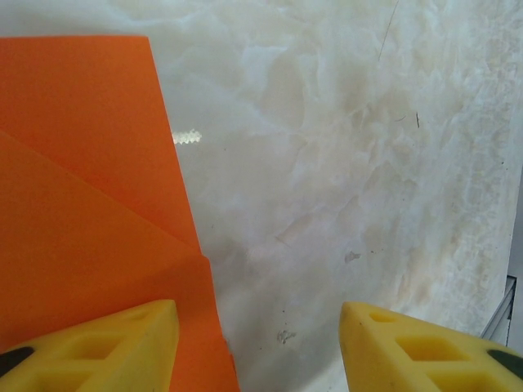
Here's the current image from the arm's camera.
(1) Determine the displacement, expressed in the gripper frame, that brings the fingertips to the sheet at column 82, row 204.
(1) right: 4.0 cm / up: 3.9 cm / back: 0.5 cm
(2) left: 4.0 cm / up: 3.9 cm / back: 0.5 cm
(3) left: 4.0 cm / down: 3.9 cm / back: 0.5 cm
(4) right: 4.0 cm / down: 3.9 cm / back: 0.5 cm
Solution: 2
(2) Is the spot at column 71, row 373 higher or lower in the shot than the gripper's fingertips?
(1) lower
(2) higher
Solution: 1
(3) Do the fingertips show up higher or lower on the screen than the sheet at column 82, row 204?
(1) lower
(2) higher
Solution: 1
